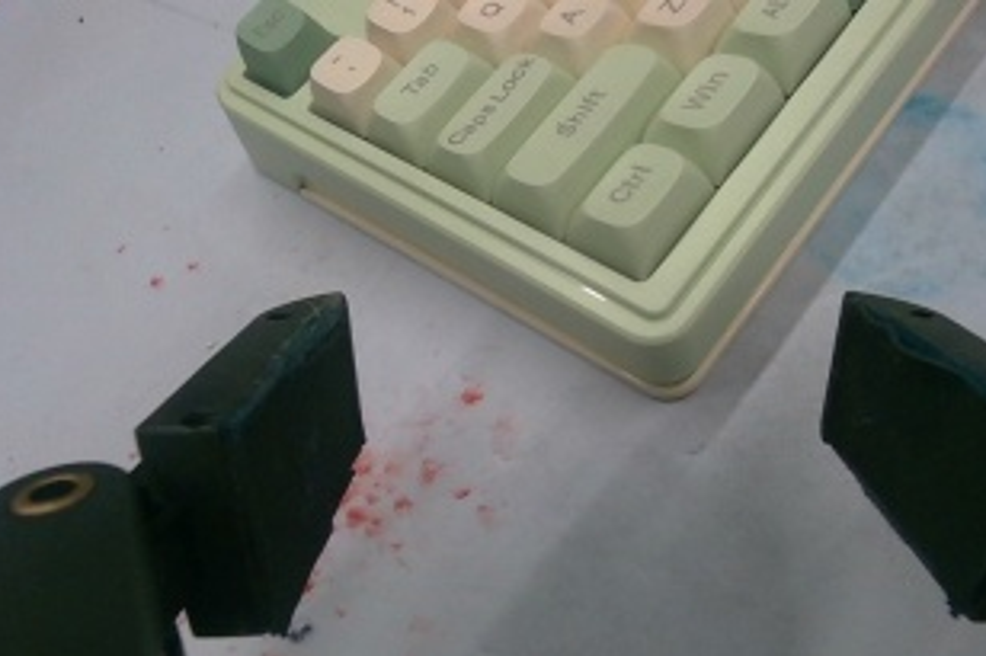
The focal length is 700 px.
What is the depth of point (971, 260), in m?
0.127
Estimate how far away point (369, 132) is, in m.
0.150
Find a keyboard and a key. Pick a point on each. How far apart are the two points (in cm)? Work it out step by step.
Keyboard: at (597, 152), depth ≈ 12.7 cm
Key: at (645, 203), depth ≈ 11.8 cm
Gap in the image plane ≈ 1.4 cm
Depth gap = 12.7 - 11.8 = 0.9 cm
Total distance = sqrt(gap in the image plane^2 + depth gap^2) = sqrt(1.4^2 + 0.9^2) = 1.7 cm
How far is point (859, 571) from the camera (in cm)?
11.0
